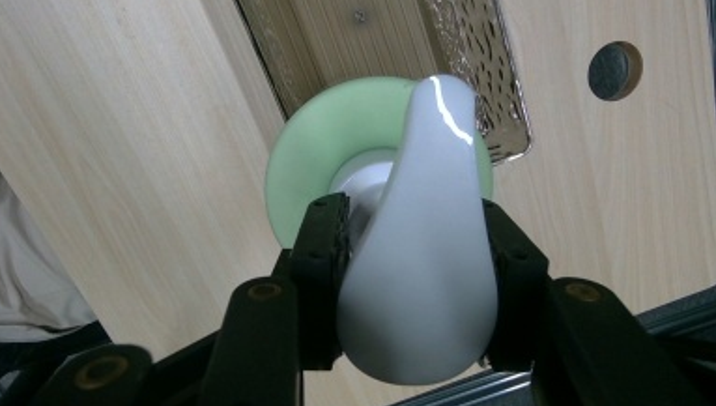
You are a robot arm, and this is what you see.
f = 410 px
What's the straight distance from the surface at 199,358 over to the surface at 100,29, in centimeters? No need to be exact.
Around 34 cm.
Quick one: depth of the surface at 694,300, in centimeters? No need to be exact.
The depth is 117 cm.
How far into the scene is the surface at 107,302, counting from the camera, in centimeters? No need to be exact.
Close to 38 cm.
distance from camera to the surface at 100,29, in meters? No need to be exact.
Its depth is about 0.31 m.
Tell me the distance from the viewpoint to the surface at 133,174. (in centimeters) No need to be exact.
Estimated at 35 cm.
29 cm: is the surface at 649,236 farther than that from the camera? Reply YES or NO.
YES
